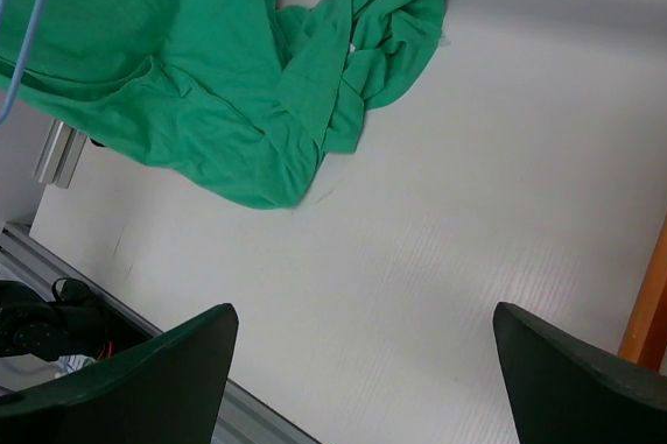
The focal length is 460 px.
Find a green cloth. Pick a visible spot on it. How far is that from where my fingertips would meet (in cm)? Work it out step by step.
Where the fingertips would meet: pixel (363, 315), depth ≈ 14.9 cm
Green cloth: pixel (183, 71), depth ≈ 51.6 cm
Forward = object depth − fingertip depth = 51.6 − 14.9 = 36.7 cm
Right of the fingertips ≈ -20.9 cm
Down from the fingertips ≈ -23.5 cm
Straight-line distance = √(forward² + right² + down²) = √(36.7² + (-20.9)² + (-23.5)²) = 48.3 cm
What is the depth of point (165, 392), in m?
0.100
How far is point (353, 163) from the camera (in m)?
0.477
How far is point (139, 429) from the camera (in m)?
0.089
